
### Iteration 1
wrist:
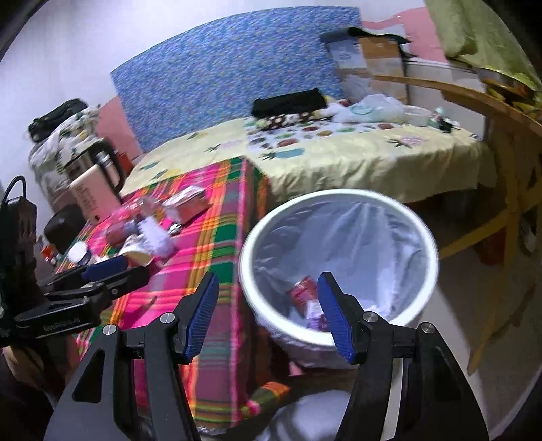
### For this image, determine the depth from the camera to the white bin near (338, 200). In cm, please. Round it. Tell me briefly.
About 31 cm from the camera.

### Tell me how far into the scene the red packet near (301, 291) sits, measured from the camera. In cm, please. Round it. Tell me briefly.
Estimated at 31 cm.

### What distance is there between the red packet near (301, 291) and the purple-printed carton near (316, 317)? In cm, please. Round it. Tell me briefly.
Around 6 cm, point to point.


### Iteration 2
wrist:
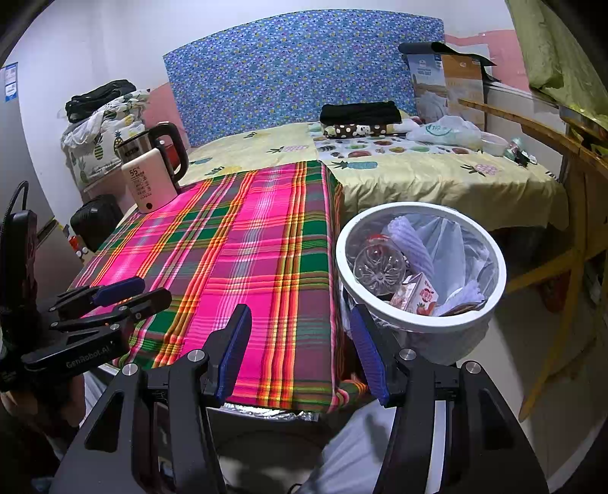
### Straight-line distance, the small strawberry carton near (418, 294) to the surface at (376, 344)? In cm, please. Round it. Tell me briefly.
I'd say 22 cm.

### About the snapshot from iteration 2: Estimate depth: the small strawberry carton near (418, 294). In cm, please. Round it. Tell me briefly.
It's roughly 26 cm from the lens.

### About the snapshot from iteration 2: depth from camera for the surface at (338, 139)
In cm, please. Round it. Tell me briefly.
Roughly 104 cm.

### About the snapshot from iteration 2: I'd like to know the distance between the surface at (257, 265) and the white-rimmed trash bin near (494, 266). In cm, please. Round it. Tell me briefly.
Roughly 33 cm in a straight line.

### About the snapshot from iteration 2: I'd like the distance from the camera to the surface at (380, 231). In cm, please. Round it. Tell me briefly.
Its depth is about 37 cm.

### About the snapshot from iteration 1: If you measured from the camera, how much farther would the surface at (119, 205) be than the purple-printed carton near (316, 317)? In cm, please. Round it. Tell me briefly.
My estimate is 28 cm.

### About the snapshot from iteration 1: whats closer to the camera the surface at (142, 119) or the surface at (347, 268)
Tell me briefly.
The surface at (347, 268) is closest.

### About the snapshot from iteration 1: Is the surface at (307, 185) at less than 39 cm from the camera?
no

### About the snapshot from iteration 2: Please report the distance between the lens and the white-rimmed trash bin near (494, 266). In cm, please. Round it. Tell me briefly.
23 cm.

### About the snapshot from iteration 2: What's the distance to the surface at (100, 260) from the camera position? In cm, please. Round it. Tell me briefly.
40 cm, roughly.

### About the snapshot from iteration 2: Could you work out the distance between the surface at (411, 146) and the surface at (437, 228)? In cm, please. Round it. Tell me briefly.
Looks like 70 cm.

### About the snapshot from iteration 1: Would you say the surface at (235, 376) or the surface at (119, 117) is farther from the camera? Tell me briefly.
That's the surface at (119, 117).

